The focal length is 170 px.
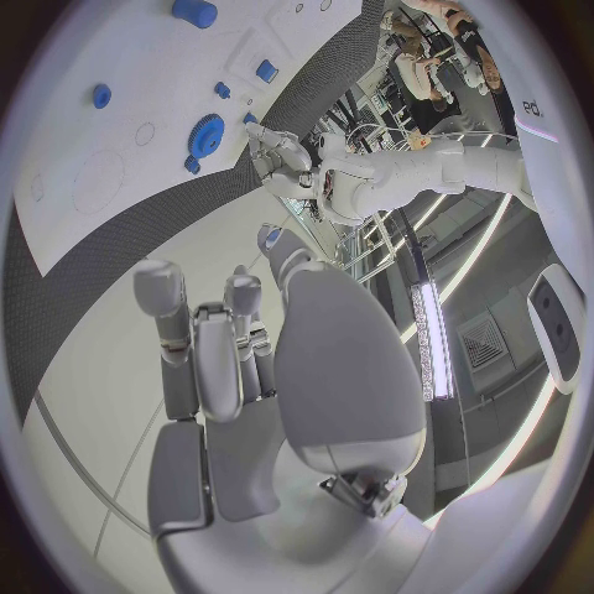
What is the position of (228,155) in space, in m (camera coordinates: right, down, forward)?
(-0.135, -0.242, 0.294)

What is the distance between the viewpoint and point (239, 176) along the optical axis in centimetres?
43.5

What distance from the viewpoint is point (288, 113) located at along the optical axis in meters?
0.333

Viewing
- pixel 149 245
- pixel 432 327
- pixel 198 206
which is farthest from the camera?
pixel 432 327

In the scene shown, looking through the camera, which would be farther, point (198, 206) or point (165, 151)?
point (198, 206)

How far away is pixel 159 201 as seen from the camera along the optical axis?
217 mm

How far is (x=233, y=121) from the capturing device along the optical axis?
217 mm

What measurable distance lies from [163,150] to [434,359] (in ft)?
2.704

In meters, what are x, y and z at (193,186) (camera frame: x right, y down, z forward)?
(-0.202, -0.182, 0.282)

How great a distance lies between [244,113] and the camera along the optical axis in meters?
0.219

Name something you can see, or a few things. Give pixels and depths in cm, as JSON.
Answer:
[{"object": "blue gear", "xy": [207, 129], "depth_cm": 17.2}]

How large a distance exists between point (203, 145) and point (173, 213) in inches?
6.43

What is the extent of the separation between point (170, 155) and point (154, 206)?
91 millimetres

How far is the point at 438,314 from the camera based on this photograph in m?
0.489

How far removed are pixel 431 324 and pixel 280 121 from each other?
73.5 cm

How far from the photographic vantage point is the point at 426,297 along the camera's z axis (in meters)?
0.545

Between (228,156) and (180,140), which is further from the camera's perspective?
(228,156)

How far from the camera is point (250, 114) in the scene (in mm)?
227
